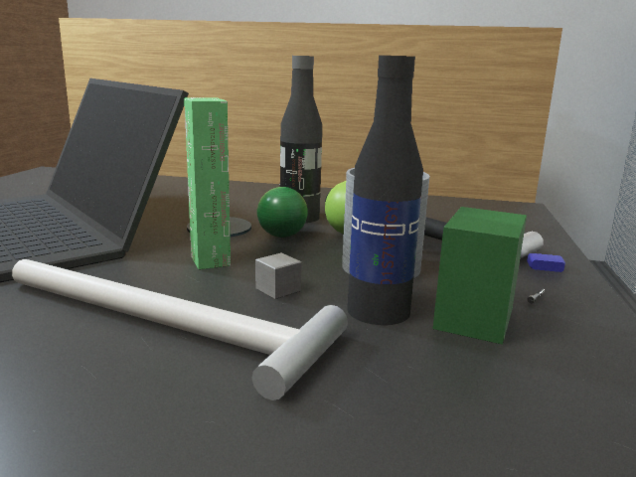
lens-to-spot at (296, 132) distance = 30 in
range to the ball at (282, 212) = 27 in
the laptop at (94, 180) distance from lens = 29 in
